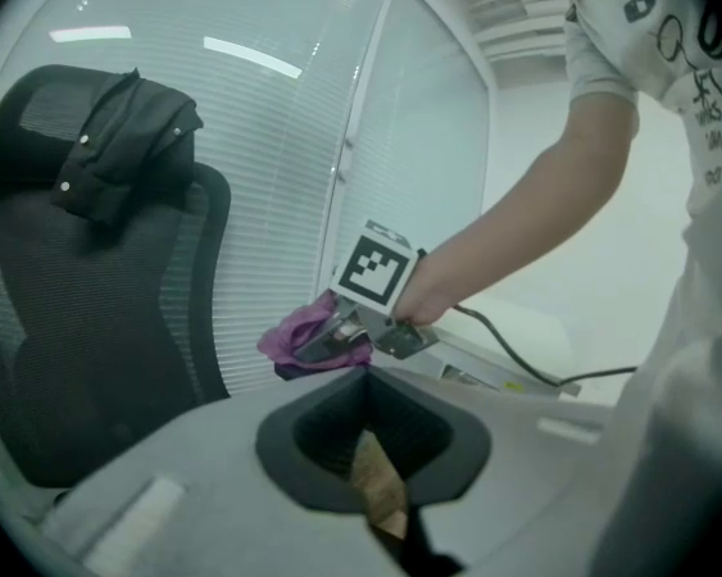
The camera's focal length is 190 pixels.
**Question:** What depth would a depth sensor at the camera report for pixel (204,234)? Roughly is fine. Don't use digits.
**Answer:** thirty centimetres

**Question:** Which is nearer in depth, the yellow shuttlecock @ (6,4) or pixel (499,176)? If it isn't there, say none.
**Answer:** none

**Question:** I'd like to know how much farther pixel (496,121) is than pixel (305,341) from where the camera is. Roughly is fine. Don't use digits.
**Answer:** seventy-six centimetres

